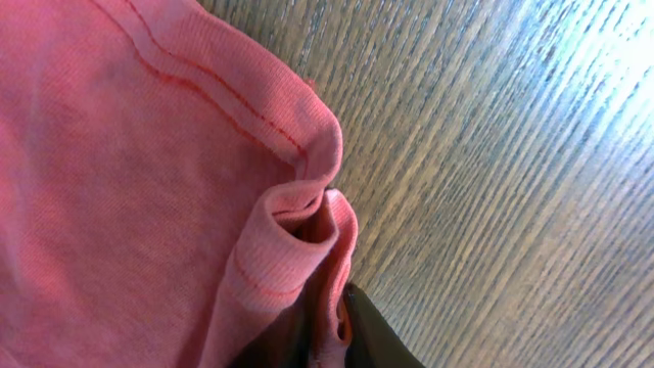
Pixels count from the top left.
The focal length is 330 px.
**Question:** What distance separates pixel (63, 287) from the camera?
**Answer:** Approximately 4.3 in.

**Question:** How far away from the viewer does pixel (327, 258) sit?
**Answer:** Approximately 3.4 in.

**Question:** the depth at pixel (128, 70)?
**Answer:** Approximately 3.2 in.

